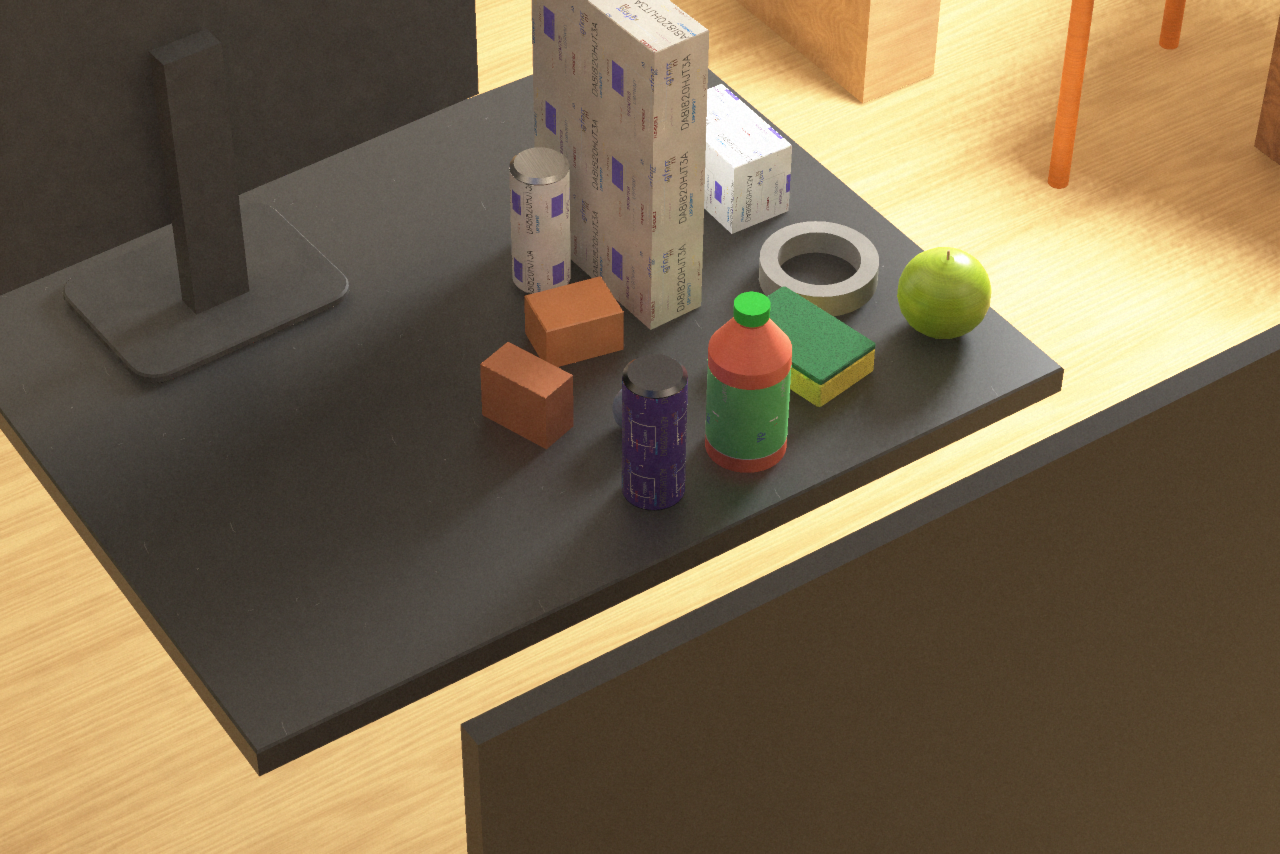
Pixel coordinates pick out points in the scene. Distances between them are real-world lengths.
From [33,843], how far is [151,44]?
0.980m

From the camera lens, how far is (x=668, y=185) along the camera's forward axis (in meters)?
2.392

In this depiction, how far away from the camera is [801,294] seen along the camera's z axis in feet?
8.174

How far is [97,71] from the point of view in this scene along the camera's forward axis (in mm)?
2298

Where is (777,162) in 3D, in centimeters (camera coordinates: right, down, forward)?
(12.7, -24.4, 256.8)

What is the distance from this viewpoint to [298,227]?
8.512 feet

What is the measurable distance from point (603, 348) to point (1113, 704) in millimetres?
603

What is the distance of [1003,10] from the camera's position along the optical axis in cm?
404.8

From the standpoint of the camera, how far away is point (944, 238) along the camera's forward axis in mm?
3657

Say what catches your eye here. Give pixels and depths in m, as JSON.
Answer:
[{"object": "sponge", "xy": [820, 348], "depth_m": 2.424}]

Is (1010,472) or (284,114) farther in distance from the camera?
(284,114)

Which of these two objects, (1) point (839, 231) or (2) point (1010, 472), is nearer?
(2) point (1010, 472)

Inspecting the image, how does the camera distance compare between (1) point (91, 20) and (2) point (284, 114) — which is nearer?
(1) point (91, 20)

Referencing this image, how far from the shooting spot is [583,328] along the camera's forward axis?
2.433 meters

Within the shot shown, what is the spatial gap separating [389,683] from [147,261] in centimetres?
56.6

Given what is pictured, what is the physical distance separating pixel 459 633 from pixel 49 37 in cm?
58.4

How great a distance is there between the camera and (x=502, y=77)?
154.16 inches

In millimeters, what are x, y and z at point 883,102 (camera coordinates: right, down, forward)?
(339, -452, 3879)
